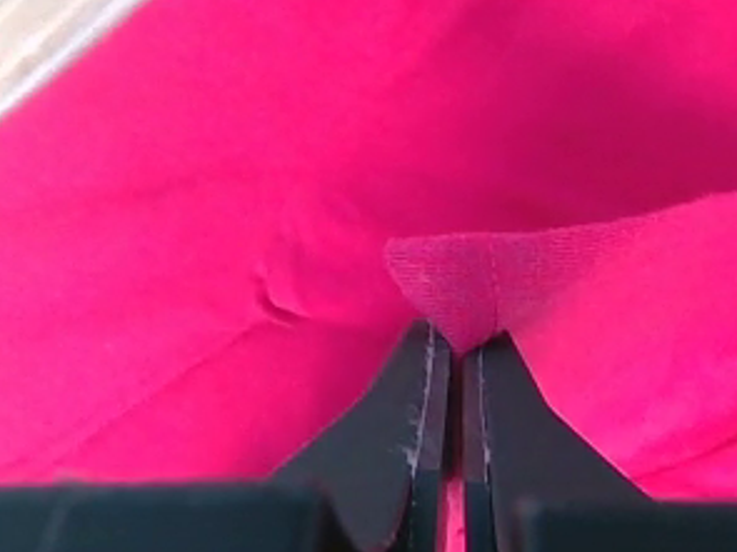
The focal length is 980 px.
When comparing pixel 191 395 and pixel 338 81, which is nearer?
pixel 338 81

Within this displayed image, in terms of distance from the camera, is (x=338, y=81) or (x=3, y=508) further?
(x=338, y=81)

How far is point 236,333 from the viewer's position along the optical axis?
30.9 cm

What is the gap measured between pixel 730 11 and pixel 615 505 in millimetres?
227

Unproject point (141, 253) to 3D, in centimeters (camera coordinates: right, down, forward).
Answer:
(-6.9, -0.7, 31.0)

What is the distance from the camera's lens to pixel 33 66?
0.305 m

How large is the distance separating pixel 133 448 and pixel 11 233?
3.18 inches

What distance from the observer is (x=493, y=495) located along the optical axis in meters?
0.082

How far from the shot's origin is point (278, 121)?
282 mm

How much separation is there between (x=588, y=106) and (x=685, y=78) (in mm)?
26

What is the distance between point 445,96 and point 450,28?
0.060ft

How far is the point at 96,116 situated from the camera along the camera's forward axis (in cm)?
30.1

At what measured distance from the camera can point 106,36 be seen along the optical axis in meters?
0.292

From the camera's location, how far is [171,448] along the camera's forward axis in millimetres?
334

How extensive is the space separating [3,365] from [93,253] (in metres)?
0.058

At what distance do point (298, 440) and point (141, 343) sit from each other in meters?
0.059

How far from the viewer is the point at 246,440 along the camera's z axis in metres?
0.324

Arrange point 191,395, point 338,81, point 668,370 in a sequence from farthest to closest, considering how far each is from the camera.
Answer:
point 191,395 > point 338,81 > point 668,370

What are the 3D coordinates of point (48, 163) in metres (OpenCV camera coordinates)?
(-0.098, -0.035, 0.312)

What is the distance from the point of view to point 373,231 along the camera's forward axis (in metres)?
0.281

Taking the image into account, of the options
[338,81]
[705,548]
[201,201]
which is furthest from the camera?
[201,201]

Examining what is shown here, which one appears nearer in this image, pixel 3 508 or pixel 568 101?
pixel 3 508

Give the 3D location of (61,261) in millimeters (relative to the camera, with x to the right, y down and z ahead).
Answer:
(-96, -5, 321)
